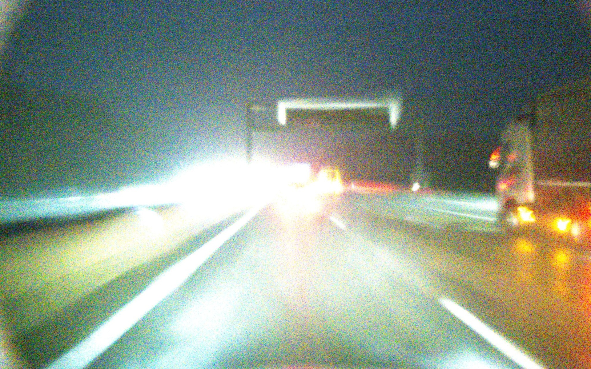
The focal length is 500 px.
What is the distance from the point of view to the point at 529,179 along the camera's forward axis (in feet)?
47.9

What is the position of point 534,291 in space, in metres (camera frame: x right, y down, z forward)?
(3.39, 1.52, 7.20)

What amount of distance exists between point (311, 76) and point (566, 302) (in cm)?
4889

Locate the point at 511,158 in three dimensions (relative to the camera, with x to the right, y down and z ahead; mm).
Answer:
(6551, -682, 15452)

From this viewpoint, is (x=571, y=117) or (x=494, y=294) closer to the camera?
(x=494, y=294)

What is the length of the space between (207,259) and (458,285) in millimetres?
4895

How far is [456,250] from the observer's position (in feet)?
37.7

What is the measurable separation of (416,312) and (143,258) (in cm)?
541

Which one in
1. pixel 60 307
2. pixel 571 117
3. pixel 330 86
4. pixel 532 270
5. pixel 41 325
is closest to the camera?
pixel 41 325

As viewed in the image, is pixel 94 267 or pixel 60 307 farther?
pixel 94 267

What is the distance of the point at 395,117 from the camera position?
54.5 meters

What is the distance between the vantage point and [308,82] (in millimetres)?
53930

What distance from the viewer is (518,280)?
25.5 feet

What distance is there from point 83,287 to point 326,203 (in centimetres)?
2418

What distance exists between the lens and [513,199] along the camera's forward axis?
1564cm

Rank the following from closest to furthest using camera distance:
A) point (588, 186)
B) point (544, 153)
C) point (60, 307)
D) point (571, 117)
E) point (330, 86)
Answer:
point (60, 307) → point (588, 186) → point (571, 117) → point (544, 153) → point (330, 86)

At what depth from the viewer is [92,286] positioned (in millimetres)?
6907

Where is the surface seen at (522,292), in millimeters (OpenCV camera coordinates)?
(3185, 1526, 7135)

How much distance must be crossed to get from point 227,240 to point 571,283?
841 cm

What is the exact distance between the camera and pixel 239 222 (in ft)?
61.6

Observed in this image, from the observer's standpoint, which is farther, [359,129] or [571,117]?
[359,129]

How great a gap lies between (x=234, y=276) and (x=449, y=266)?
13.3 ft

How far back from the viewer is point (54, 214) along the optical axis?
10.7 m
